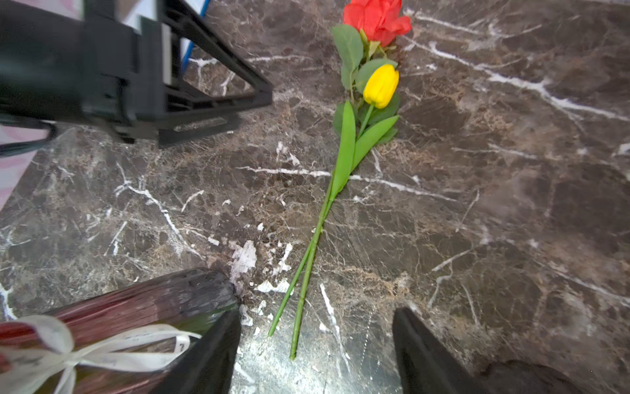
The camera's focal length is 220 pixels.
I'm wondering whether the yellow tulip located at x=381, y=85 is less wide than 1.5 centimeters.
no
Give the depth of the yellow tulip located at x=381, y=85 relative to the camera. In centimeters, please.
Its depth is about 26 centimeters.
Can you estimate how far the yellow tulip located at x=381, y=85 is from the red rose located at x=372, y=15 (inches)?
It comes to 3 inches.
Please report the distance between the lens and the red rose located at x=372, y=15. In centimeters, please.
Approximately 27 centimeters.
